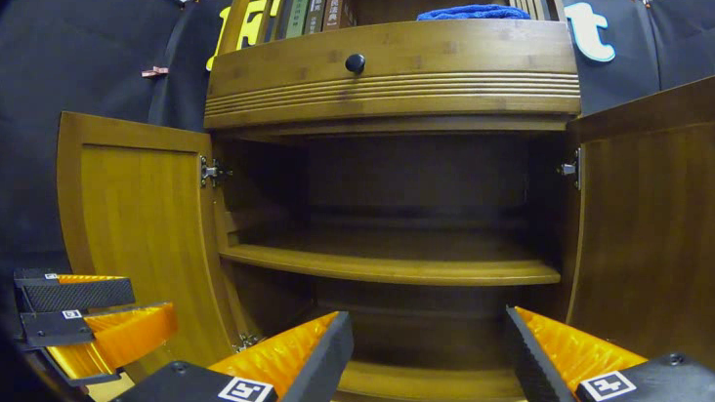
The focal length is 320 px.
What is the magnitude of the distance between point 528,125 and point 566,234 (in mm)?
161

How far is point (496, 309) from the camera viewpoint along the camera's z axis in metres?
0.693

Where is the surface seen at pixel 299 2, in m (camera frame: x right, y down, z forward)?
(-0.171, -0.533, 0.612)

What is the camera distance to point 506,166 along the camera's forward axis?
65.1cm

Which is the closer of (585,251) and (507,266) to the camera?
(585,251)

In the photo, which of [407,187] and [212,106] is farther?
[407,187]

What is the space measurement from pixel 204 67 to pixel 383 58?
0.869 m

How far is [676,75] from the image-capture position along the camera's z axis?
1.790 ft

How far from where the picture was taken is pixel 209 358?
0.423 metres

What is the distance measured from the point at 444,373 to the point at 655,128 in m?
0.560

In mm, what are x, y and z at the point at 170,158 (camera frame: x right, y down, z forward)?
(-263, -57, 377)

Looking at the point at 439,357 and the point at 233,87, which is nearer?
the point at 233,87

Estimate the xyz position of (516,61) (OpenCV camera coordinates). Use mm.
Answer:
(180, -185, 298)

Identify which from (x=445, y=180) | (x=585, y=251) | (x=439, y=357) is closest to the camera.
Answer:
(x=585, y=251)

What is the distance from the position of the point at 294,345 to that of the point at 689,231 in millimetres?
238

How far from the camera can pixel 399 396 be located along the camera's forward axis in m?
0.442

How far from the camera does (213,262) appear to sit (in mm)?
466

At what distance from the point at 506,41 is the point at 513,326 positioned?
35.3cm

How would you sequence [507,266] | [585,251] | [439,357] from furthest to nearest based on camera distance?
[439,357], [507,266], [585,251]

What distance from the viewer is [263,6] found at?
83.7 centimetres

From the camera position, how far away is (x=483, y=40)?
1.013ft

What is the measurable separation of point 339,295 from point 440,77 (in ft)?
2.147

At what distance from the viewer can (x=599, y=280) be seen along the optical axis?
0.776ft
